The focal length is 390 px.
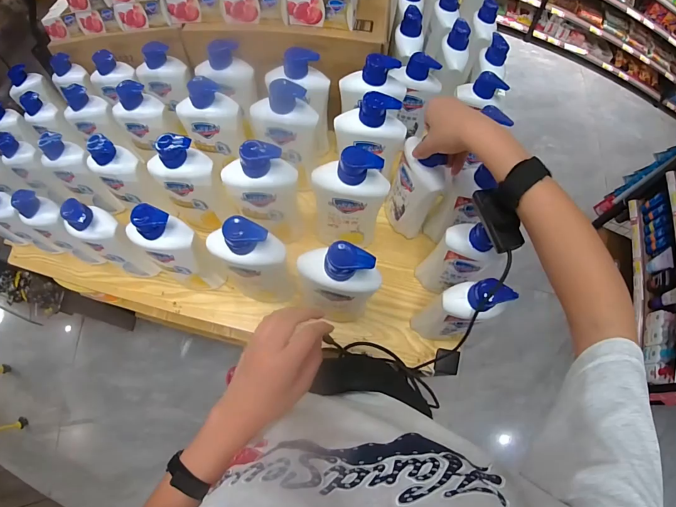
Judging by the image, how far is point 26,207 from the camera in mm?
436

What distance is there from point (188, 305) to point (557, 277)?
0.555m

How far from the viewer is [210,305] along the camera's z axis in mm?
619

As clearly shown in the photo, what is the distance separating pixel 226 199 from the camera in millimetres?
627

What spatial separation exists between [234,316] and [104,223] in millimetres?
267

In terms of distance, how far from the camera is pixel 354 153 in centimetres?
45.6

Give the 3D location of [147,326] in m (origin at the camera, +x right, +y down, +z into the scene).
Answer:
(-0.803, 0.305, 1.478)

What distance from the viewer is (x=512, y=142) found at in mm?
343

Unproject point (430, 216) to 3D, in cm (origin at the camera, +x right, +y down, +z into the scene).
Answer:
(16.0, -6.4, 65.4)

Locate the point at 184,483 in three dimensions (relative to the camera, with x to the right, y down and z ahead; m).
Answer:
(-0.152, 0.234, 0.320)

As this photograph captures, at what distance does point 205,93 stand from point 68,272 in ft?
1.517

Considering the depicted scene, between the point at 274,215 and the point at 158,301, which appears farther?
the point at 158,301

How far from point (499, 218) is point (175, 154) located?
0.393 meters

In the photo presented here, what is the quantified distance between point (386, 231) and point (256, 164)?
11.42 inches

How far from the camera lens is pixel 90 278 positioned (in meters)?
0.631

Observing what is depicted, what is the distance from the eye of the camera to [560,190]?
1.027 feet

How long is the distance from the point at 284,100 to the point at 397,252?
0.318 meters

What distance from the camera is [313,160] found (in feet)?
2.046

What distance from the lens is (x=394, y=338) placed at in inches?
24.25

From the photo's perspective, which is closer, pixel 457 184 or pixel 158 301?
pixel 457 184
